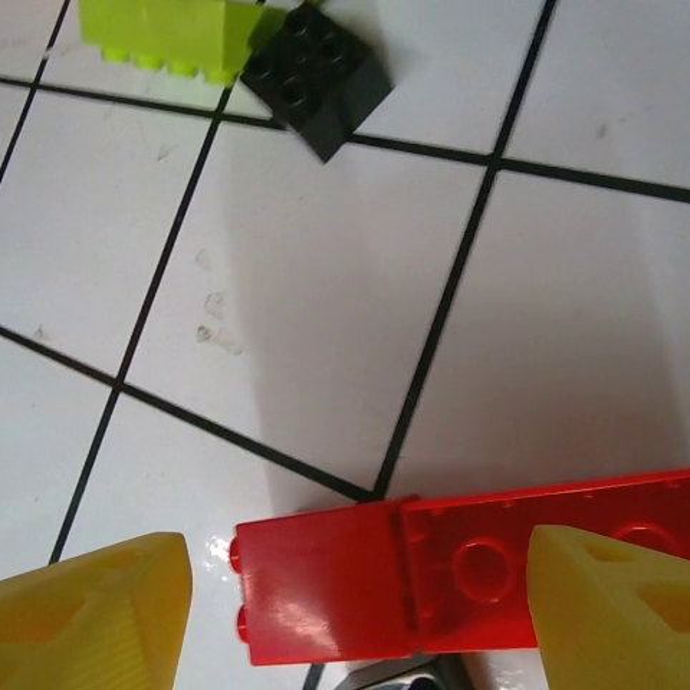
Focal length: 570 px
Input: Test: the black brick at x=316, y=74 width greater than 1.9 centimetres?
Output: yes
Input: Guess how far the black brick at x=316, y=74 is from the lens. [centimetres] Roughly is fine. Say it as you would aloud.
Output: sixteen centimetres
Input: For this photo, is the lime brick at x=158, y=35 or the long red brick at x=488, y=568 closer to the camera?
Output: the long red brick
